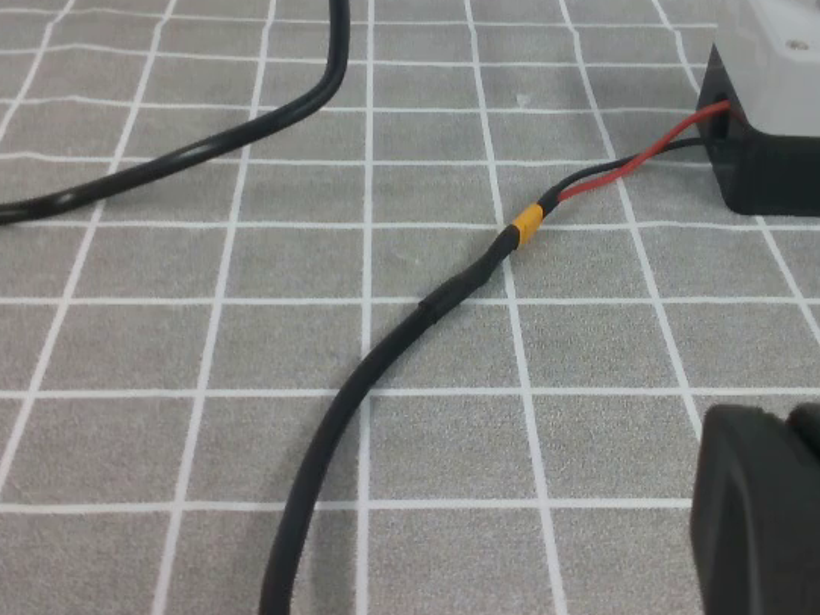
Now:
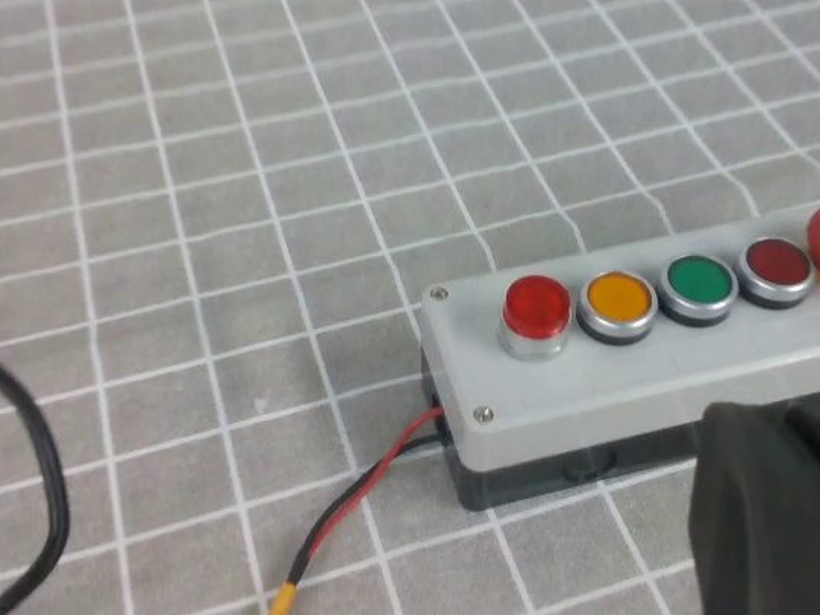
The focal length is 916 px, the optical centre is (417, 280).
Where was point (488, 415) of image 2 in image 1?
[803, 47]
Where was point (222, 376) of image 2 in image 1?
[486, 76]
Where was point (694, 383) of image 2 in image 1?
out of view
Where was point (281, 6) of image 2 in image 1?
out of view
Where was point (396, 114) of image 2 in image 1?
out of view
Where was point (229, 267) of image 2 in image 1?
[507, 11]
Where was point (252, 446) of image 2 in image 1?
[508, 126]
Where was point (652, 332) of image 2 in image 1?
out of view
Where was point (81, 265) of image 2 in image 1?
out of view
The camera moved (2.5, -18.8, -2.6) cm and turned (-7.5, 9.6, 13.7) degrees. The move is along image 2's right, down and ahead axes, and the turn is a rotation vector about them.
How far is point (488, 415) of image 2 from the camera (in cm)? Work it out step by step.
In image 1: (803, 47)
Lens distortion: small
Without the rotation = (803, 47) rotated by (7.5, -9.6, -13.7) degrees = (569, -138)
Shift in y = -138 - 415 = -553 px
Pixels from centre = -138 - 280 = -418 px
Depth = (focal length × move down - pixels from centre × move ahead) / shift = (916 × (-18.8) - (-418) × (-2.6)) / (-553) = (-17220.8 - 1086.8) / (-553) = -18307.6 / (-553) = 33.1 cm
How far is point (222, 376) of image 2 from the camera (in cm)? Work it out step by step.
In image 1: (486, 76)
Lens distortion: small
Without the rotation = (486, 76) rotated by (7.5, -9.6, -13.7) degrees = (266, -48)
Shift in y = -48 - 376 = -424 px
Pixels from centre = -48 - 280 = -328 px
Depth = (focal length × move down - pixels from centre × move ahead) / shift = (916 × (-18.8) - (-328) × (-2.6)) / (-424) = (-17220.8 - 852.8) / (-424) = -18073.6 / (-424) = 42.6 cm
